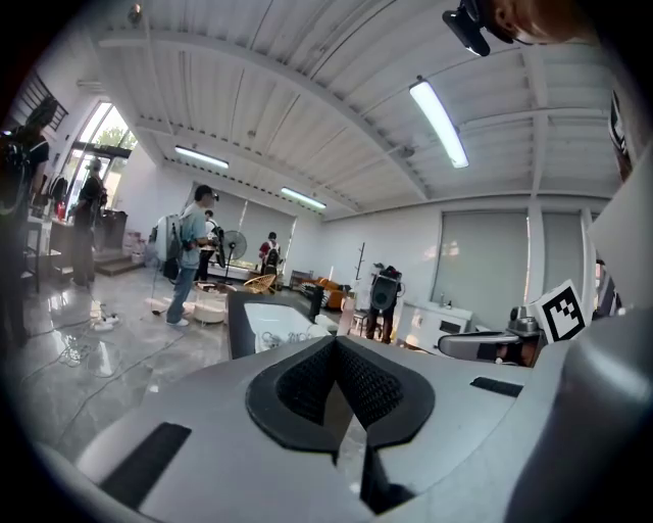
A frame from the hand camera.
How far off is the spot at pixel (452, 168) from whoever took this picture (m)? Leave out the unit.
1.93
Tell me the distance from the viewpoint to the spot at pixel (378, 221). (Unit: m) Leave out the unit.
3.97
Camera distance of the spot at pixel (215, 339) (m)? Leave out the unit.
1.41
From this vantage point, how far off is the spot at pixel (358, 125) (m)? Leave out the unit.
1.53
